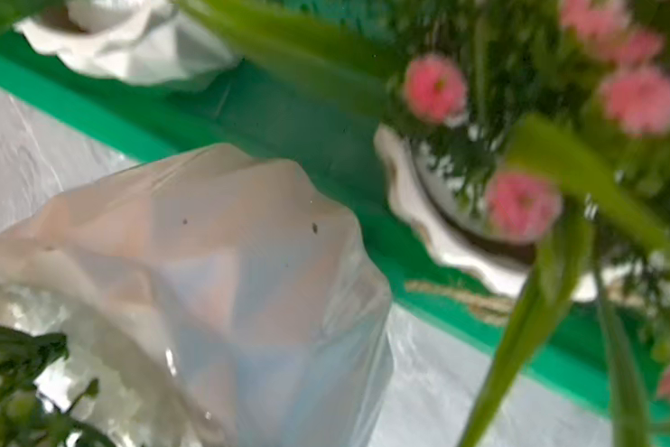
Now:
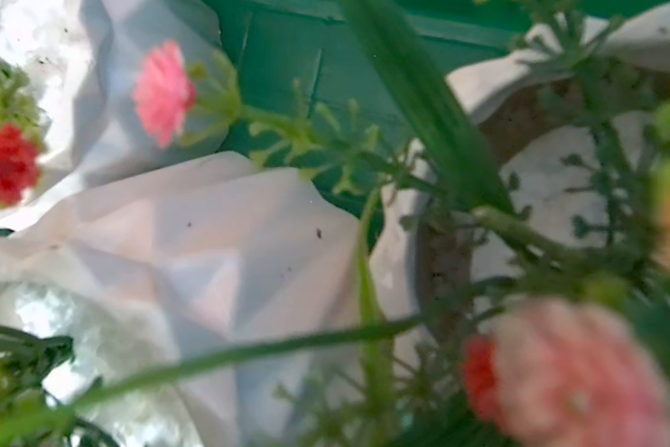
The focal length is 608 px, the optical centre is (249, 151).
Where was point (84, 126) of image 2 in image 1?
out of view
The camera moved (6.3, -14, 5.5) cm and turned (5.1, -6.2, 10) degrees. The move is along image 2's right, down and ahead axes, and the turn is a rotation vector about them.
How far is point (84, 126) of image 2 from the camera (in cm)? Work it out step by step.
Same point in image 1: out of view, so can't triangulate
Depth by eye: about 15.4 cm
